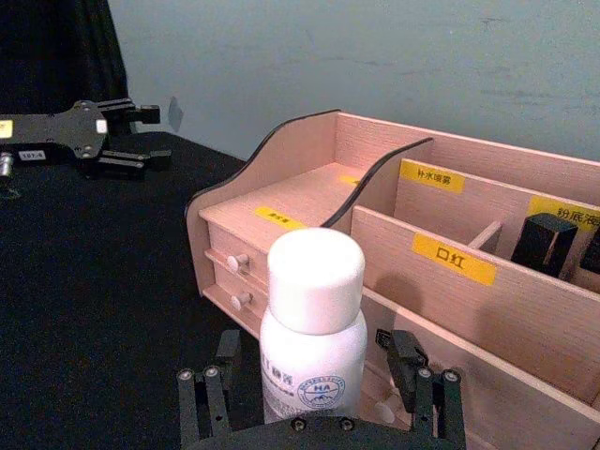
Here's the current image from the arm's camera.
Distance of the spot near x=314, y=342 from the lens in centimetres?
13.2
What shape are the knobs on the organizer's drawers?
The drawer knobs are small and round.
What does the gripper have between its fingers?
A white bottle with a white cap.
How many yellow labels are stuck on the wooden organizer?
There are five yellow labels visible on the organizer.
